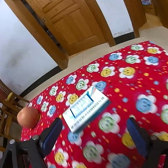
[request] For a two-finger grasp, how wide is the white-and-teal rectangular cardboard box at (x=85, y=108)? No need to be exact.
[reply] 51 mm
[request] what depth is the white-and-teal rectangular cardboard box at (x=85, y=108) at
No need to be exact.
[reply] 165 mm
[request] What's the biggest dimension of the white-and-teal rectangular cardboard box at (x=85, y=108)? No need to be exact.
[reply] 88 mm
